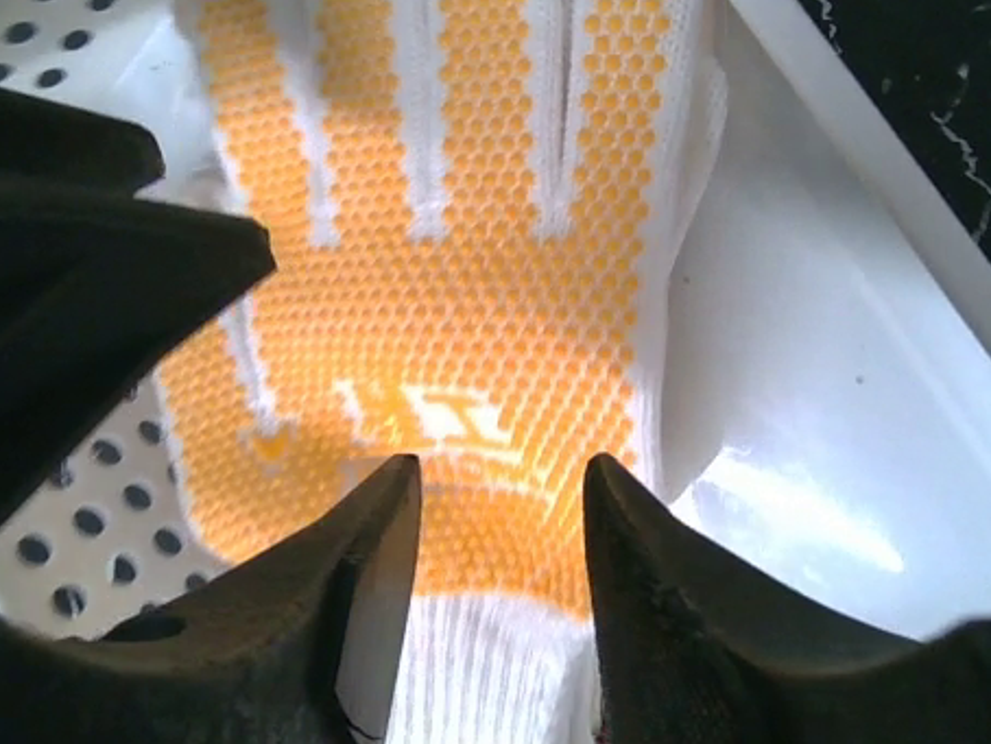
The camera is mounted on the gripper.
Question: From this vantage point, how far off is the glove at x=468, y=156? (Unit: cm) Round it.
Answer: 18

